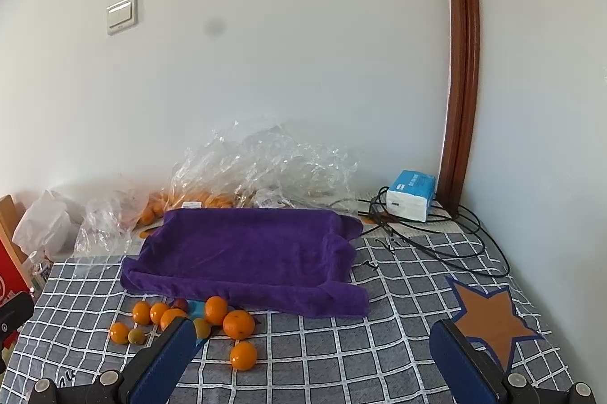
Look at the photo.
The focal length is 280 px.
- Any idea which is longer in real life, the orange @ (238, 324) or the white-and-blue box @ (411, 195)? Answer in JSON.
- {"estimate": "white-and-blue box"}
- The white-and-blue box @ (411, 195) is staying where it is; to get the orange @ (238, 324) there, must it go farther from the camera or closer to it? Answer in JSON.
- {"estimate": "farther"}
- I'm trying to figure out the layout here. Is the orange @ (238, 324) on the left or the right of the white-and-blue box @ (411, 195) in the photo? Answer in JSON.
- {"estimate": "left"}
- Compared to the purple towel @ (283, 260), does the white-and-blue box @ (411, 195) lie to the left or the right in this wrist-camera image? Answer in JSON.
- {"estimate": "right"}
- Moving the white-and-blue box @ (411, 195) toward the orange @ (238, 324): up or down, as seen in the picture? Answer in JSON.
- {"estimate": "down"}
